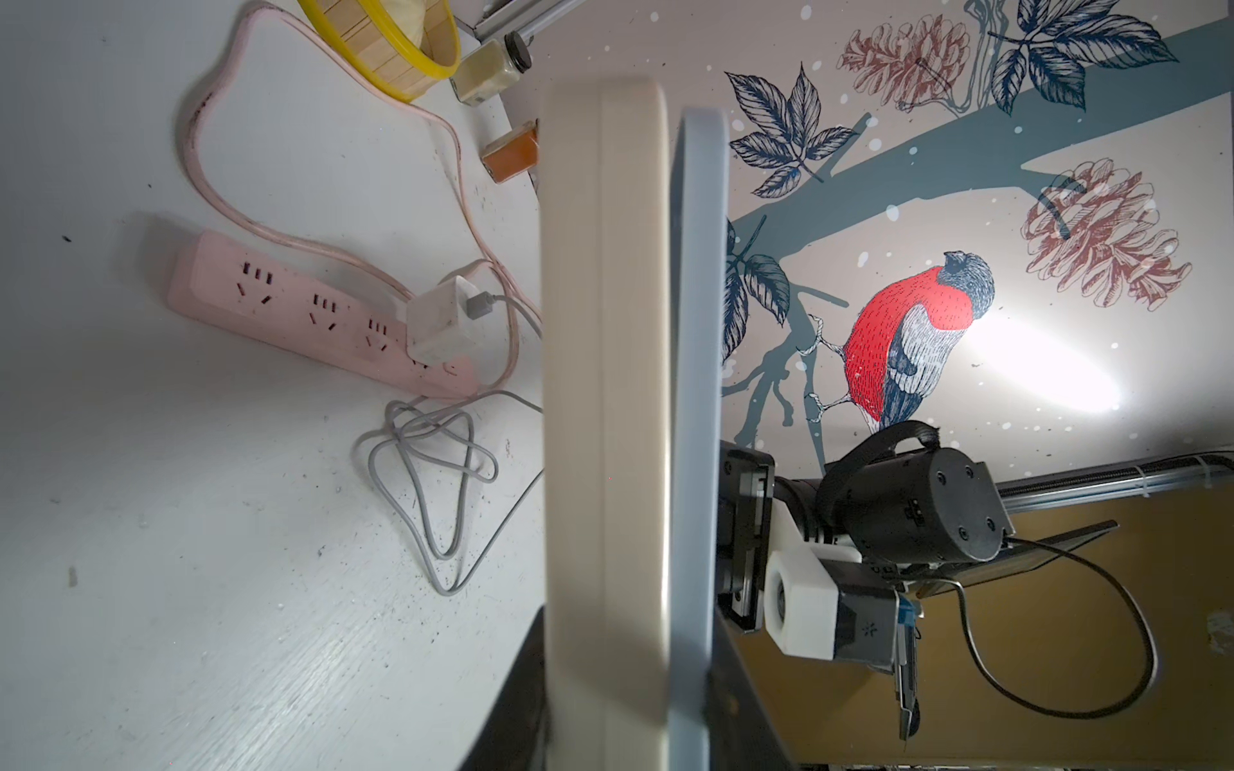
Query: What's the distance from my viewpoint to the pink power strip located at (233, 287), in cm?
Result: about 25.3 cm
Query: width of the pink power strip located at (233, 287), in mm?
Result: about 49 mm
